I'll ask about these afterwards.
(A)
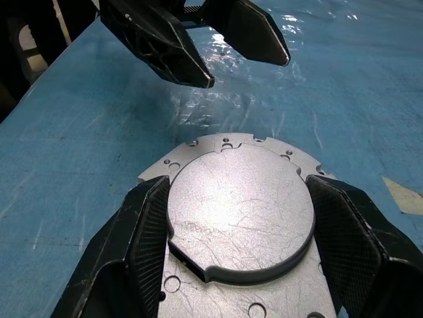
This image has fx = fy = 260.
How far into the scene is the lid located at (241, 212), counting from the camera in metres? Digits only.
0.088
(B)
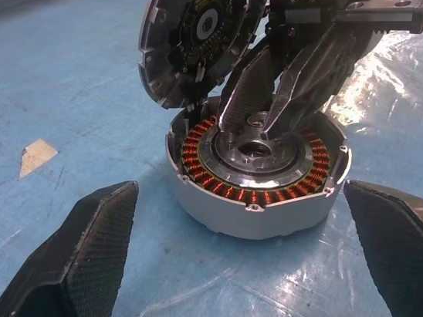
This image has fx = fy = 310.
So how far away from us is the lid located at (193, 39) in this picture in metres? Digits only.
0.151
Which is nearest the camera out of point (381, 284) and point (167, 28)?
point (381, 284)
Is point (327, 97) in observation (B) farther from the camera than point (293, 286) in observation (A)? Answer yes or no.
yes
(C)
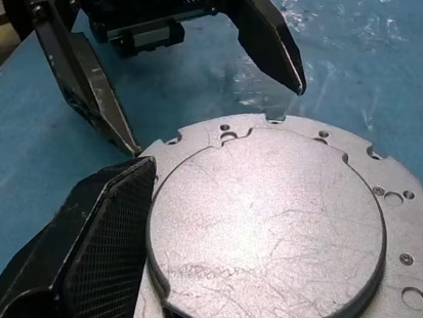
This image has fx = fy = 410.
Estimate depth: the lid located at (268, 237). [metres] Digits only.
0.084
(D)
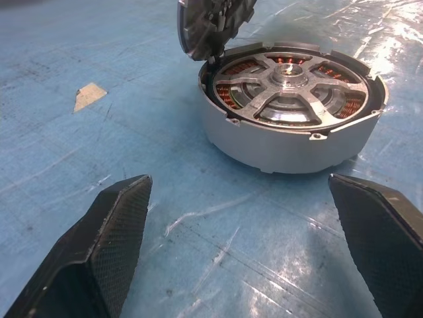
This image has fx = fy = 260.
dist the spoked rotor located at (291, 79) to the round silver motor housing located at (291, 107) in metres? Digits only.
0.019
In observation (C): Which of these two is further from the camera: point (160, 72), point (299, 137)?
point (160, 72)
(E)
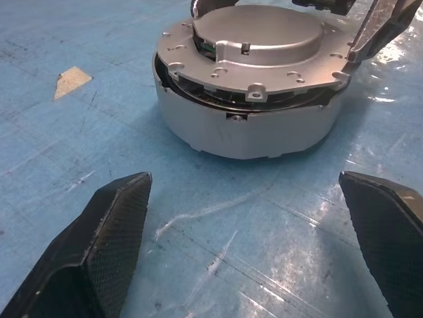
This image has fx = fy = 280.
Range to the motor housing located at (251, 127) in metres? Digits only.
0.108
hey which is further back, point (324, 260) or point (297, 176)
point (297, 176)
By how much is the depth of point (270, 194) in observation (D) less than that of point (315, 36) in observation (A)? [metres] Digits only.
0.226
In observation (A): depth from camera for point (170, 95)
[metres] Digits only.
0.232
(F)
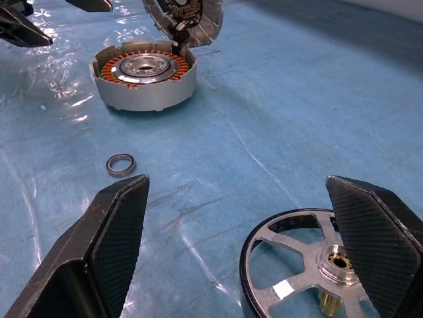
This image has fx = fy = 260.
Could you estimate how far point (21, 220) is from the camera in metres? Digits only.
0.160
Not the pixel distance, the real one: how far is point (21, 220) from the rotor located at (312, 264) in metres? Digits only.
0.169
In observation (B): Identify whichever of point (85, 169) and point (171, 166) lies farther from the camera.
point (85, 169)
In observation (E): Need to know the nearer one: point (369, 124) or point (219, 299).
point (219, 299)
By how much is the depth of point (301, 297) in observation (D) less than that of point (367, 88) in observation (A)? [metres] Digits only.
0.172
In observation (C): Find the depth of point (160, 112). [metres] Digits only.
0.209
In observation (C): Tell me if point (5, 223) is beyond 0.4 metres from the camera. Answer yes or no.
no
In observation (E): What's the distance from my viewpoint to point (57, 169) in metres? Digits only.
0.134
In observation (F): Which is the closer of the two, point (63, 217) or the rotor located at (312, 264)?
rotor located at (312, 264)
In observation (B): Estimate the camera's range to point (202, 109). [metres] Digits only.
0.185
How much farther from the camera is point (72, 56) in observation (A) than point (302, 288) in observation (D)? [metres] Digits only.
0.181
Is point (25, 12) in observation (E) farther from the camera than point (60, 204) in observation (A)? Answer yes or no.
yes
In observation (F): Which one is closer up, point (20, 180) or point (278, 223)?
point (278, 223)
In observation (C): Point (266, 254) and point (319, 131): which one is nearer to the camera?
point (266, 254)
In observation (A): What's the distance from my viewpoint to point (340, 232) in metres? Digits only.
0.075
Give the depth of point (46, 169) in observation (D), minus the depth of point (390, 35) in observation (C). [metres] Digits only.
-0.132
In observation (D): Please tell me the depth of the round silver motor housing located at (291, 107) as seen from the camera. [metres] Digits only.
0.129
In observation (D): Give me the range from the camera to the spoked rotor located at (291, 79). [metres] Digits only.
0.138
